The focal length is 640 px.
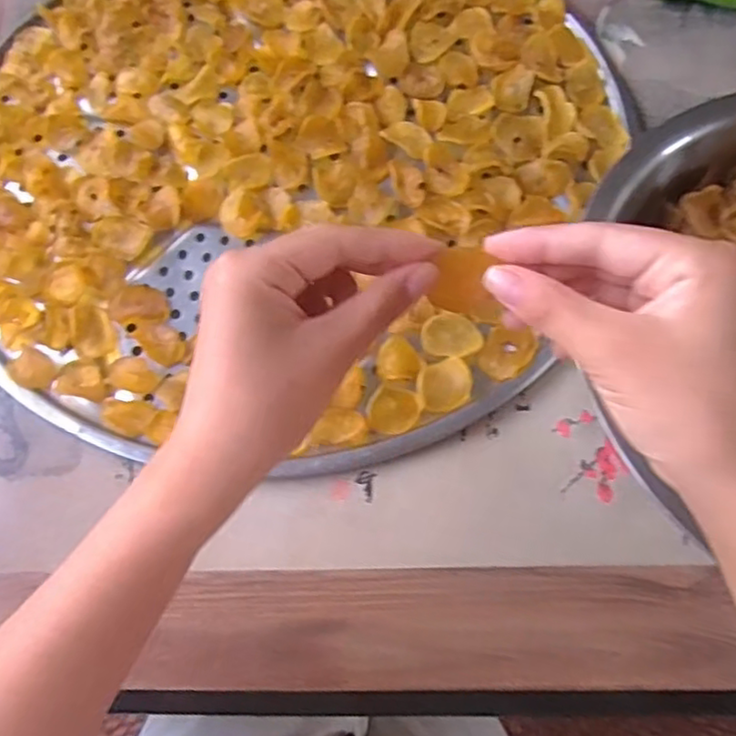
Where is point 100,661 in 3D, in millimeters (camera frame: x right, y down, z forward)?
(-102, 112, 241)

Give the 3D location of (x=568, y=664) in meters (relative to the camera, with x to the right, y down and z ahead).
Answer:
(0.107, 0.159, 0.346)

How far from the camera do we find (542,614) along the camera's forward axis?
1.170 feet

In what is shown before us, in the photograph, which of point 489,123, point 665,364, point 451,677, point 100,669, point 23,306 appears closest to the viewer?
point 665,364

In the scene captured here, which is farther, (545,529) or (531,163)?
(531,163)

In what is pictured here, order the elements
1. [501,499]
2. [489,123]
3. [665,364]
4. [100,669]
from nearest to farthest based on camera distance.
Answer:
[665,364], [100,669], [501,499], [489,123]

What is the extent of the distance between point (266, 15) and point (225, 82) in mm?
78

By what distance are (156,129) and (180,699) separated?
1.284 feet

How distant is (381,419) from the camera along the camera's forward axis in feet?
1.279

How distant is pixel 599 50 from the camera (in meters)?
0.509

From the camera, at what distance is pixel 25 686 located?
0.233m

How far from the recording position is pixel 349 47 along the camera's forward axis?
0.511m

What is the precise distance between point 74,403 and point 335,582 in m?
0.198

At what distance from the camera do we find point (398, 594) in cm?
36.4

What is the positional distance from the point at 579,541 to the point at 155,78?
0.462 m

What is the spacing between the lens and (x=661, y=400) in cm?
21.1

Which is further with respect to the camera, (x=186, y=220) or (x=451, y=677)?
(x=186, y=220)

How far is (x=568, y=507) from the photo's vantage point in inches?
14.92

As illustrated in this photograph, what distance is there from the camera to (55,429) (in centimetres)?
39.8

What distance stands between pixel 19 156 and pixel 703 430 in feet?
1.614

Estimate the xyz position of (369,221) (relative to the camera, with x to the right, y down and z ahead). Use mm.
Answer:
(1, -103, 449)

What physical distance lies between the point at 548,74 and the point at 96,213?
1.165 ft

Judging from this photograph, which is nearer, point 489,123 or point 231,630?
point 231,630
